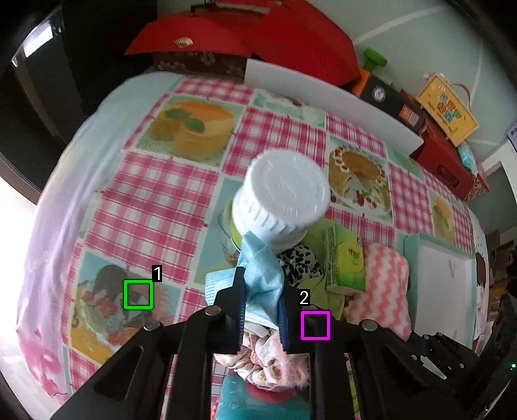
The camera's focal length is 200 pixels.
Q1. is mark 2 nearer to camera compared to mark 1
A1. yes

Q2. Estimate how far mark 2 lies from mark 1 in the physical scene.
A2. Just about 0.161 metres.

